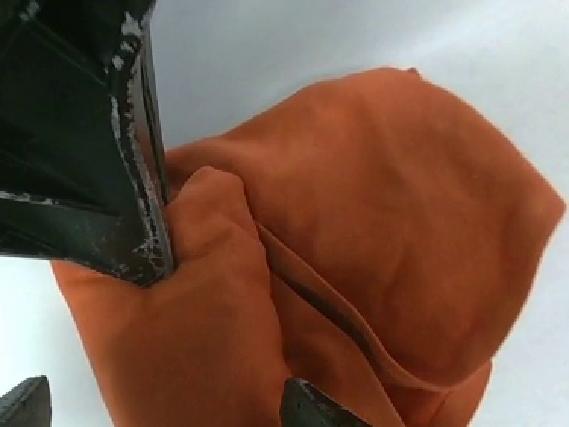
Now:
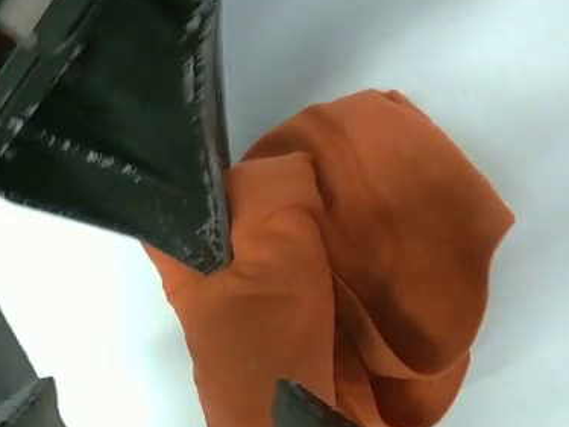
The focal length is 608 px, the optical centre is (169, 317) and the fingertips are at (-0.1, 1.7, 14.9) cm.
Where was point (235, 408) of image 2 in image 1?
out of view
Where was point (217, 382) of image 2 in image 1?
[141, 416]
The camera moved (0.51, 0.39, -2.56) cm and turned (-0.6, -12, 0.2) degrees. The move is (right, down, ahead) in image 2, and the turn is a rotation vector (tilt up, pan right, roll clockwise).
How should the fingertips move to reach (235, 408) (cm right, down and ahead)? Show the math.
In image 1: out of view, so can't triangulate
Depth by eye ≈ 18.4 cm
Right of the camera = (x − centre x) × depth / focal length = (235 − 169) × 18.4 / 608 = 2.0 cm
Down from the camera = (y − centre y) × depth / focal length = (408 − 317) × 18.4 / 608 = 2.8 cm
From the fingertips = (right, down, depth) − fingertips = (2.0, 2.8, 18.4) − (-0.1, 1.7, 14.9) = (2.1, 1.1, 3.5) cm
Between the fingers? no
